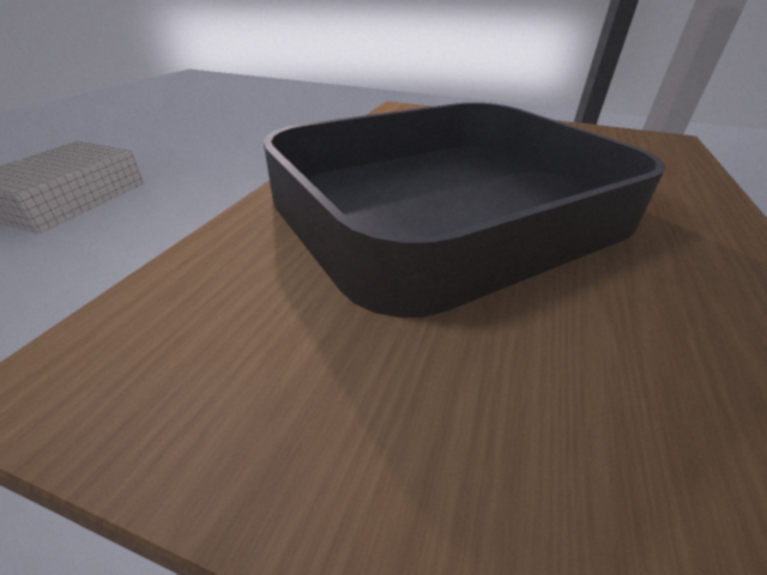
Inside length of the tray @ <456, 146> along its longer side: 31.8 centimeters
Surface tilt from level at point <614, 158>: 90°
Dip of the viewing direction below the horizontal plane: 38°
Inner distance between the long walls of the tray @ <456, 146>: 25.9 centimeters
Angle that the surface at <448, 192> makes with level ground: 0°
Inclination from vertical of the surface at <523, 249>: 0°
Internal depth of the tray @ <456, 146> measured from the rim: 5.6 centimeters
